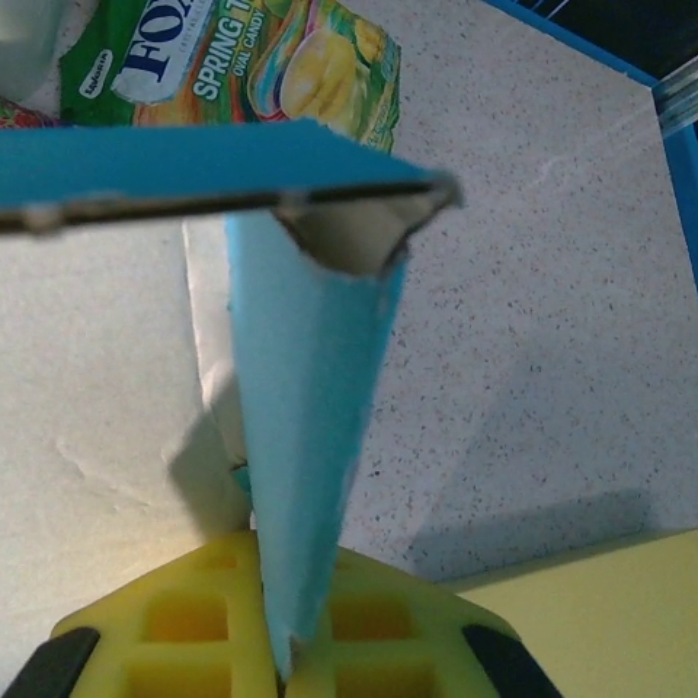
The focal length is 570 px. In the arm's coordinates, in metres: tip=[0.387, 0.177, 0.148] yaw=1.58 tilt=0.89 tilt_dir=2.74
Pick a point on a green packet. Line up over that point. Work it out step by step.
Green packet: at (150, 61)
Where the gripper would land: (117, 559)
Gap right in the picture ≈ -0.009 m, ignoring height (the point only appears right of the landing spot because of the viewpoint)
Gap up in the picture ≈ 0.203 m
Picture right, in the arm's axes = (cos(yaw), sin(yaw)) = (cos(1.58), sin(1.58)) = (-0.009, 1.000)
Picture up, in the arm's axes = (-sin(yaw), cos(yaw)) = (-1.000, -0.009)
Move = gap right × picture right + gap up × picture up = -0.009 × (-0.009, 1.000) + 0.203 × (-1.000, -0.009) = (-0.203, -0.011) m
Goal = tip + move = (0.387, 0.177) + (-0.203, -0.011) = (0.184, 0.166) m
Distance to move = √((-0.203)² + (-0.011)²) = 0.203 m
Lined up already (within 0.02 m)? 0.203 ≥ 0.02, so no
